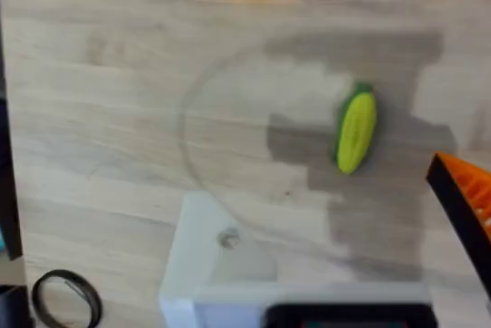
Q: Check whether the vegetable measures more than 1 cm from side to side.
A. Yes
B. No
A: A
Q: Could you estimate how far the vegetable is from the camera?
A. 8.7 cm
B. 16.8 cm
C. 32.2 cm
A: C
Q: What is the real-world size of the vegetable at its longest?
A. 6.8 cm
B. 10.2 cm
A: B
